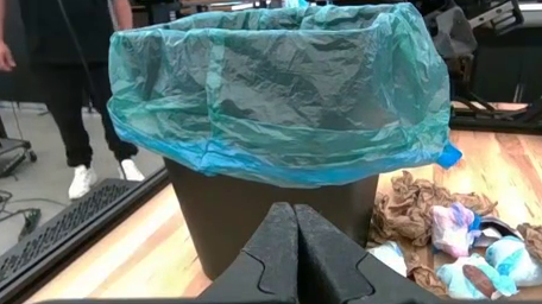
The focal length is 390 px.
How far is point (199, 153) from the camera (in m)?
0.237
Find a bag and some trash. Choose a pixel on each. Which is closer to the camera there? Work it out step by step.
Bag: at (282, 96), depth ≈ 21.0 cm
Trash: at (506, 255), depth ≈ 34.1 cm
Comparison: 21.0 < 34.1
Closer to the camera: bag
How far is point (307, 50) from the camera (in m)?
0.202
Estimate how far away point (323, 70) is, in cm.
20.4
